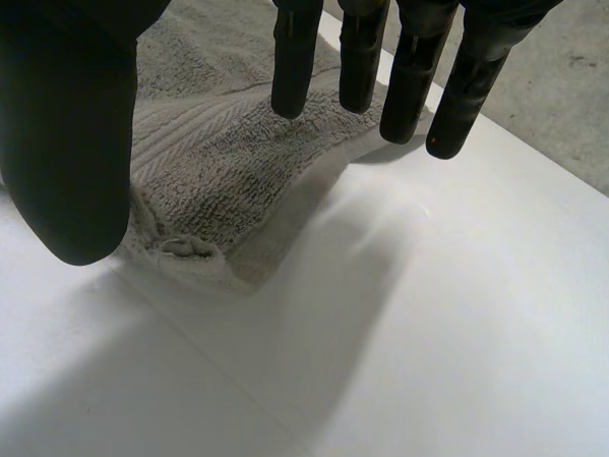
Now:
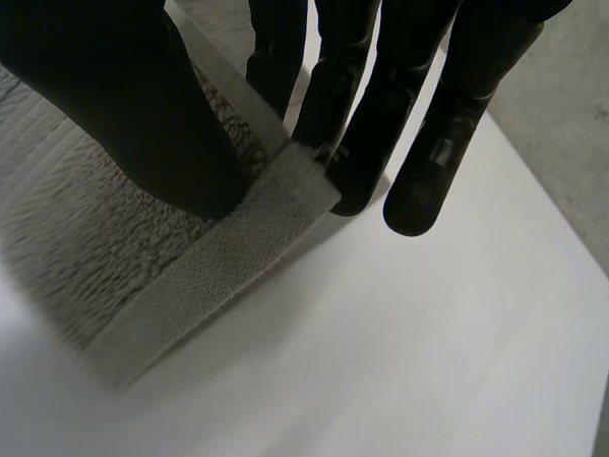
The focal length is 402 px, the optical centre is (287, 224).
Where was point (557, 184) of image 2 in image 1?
[557, 146]
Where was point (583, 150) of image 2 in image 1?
[570, 101]
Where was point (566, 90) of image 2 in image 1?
[530, 48]
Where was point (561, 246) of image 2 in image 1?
[594, 206]
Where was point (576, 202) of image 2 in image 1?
[585, 157]
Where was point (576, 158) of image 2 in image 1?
[567, 112]
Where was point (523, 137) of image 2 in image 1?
[502, 110]
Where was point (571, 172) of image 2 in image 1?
[567, 128]
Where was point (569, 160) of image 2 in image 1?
[560, 116]
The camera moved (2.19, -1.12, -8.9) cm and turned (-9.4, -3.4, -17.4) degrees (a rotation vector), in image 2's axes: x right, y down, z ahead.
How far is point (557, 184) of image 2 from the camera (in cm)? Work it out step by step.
Same point in image 1: (557, 146)
Lens distortion: small
Without the rotation = (557, 146) rotated by (9.4, 3.4, 17.4) degrees = (624, 167)
Disparity in x = 624 − 557 = 67 px
Pixels from centre = 624 − 287 = 337 px
Depth = (focal length × move right − pixels from centre × move ahead) / disparity = (402 × 2.19 − 337 × (-8.9)) / 67 = (880.38 − (-2999.3)) / 67 = 3879.68 / 67 = 57.9 cm
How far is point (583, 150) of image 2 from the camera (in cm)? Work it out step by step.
Same point in image 1: (570, 101)
Lens distortion: small
Without the rotation = (570, 101) rotated by (9.4, 3.4, 17.4) degrees = (660, 124)
Disparity in x = 660 − 583 = 77 px
Pixels from centre = 660 − 287 = 373 px
Depth = (focal length × move right − pixels from centre × move ahead) / disparity = (402 × 2.19 − 373 × (-8.9)) / 77 = (880.38 − (-3319.7)) / 77 = 4200.08 / 77 = 54.5 cm
